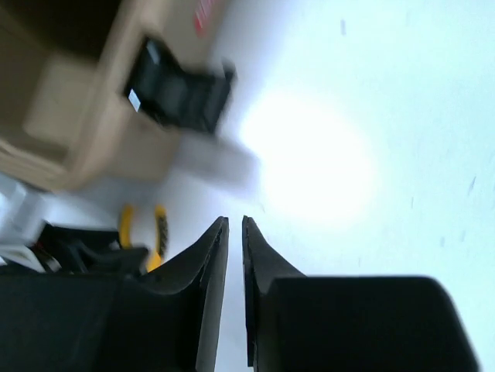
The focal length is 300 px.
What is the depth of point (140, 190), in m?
0.37
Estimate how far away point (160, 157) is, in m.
0.33
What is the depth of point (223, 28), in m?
0.38
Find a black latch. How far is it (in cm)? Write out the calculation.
Position in the image: (178, 97)
Edges: (132, 73), (224, 106)
Size in pixels = √((224 - 132)² + (106 - 73)²) = 98 px
Real size ≈ 6.7 cm
Depth = focal length × real size / size in pixels = 300 × 6.7 / 98 = 20.5 cm
